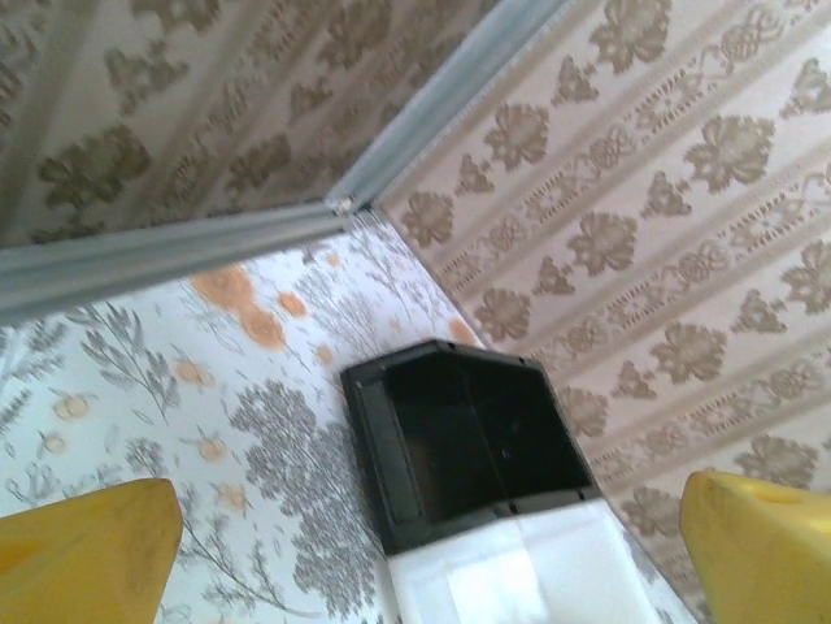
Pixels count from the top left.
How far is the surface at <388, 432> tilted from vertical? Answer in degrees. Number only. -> 36
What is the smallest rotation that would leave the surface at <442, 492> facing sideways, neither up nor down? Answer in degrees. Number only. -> 89
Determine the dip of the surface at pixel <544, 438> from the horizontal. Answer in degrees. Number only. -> 87
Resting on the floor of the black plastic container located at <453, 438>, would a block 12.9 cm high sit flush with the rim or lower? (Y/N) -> N
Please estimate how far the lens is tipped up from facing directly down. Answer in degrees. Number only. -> 59
